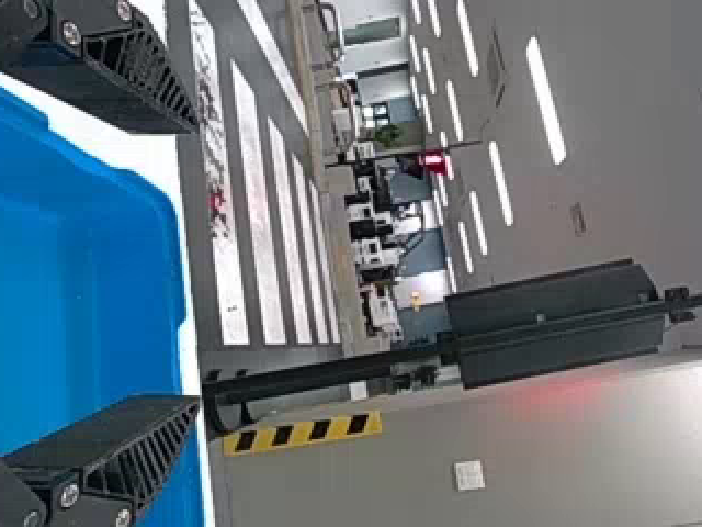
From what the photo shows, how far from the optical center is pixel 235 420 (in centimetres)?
252.6

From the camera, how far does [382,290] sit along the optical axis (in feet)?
31.673

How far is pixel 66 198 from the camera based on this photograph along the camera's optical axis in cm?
38.6

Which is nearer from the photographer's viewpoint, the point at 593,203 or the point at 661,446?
the point at 661,446

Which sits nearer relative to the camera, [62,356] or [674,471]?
[62,356]

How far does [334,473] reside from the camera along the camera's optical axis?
2.305m

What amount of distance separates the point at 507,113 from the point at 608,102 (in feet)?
8.270

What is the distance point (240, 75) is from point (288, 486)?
10.349 feet

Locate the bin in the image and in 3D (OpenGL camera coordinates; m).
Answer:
(119, 286), at (-0.204, -0.020, -0.429)

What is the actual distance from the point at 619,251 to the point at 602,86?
1.238 m

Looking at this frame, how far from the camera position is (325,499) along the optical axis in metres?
2.289

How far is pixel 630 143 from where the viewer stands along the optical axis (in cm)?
313.7

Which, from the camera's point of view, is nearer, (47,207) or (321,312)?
(47,207)

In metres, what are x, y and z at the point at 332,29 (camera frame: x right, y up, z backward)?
(-0.302, 3.862, -7.839)

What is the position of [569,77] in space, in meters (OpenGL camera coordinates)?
(1.841, 1.565, -3.911)

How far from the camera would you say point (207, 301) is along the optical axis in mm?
2536

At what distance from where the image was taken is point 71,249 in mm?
414

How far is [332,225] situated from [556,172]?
3849mm
